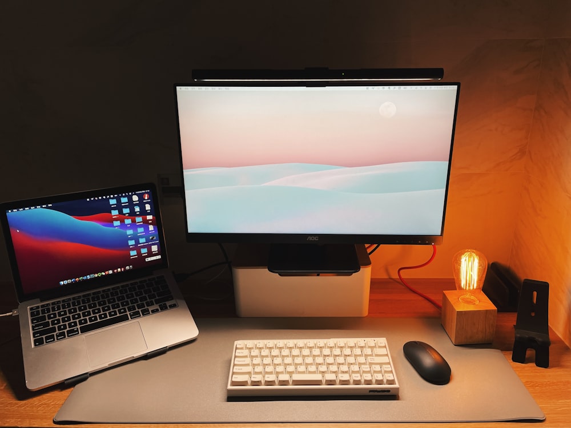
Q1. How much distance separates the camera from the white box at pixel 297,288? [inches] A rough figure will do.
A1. 53 in

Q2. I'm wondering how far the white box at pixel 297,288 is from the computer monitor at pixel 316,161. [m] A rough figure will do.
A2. 0.26 m

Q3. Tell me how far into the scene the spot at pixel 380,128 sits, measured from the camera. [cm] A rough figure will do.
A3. 127 cm

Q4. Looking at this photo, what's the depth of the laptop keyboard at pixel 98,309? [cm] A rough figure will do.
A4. 129 cm

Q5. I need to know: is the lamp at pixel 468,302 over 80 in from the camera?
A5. no

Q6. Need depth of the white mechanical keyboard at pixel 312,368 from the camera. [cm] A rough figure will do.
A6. 116 cm

